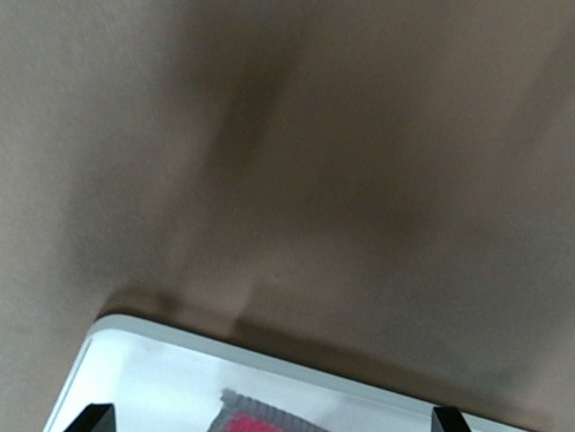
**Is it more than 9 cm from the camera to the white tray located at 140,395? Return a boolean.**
True

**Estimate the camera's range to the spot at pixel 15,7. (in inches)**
5.7 in

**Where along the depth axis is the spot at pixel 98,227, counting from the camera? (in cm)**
17.9 cm

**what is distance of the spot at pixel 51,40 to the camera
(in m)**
0.149 m

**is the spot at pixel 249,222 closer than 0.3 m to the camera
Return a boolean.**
True

